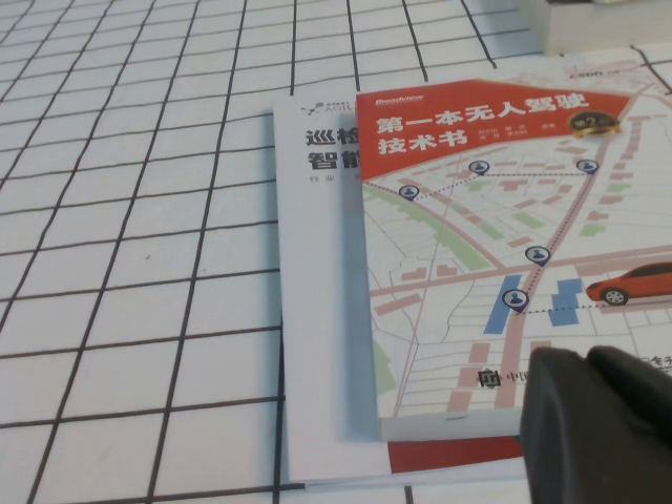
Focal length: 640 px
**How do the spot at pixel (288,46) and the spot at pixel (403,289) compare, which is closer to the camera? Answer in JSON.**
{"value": "spot at pixel (403,289)"}

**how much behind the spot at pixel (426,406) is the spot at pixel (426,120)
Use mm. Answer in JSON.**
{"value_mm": 155}

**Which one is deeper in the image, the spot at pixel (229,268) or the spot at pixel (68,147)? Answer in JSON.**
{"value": "spot at pixel (68,147)"}

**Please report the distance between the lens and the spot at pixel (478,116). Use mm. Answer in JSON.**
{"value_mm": 394}

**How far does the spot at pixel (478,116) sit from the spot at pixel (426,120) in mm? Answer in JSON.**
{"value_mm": 31}

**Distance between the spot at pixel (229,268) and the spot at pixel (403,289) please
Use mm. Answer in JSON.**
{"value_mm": 110}

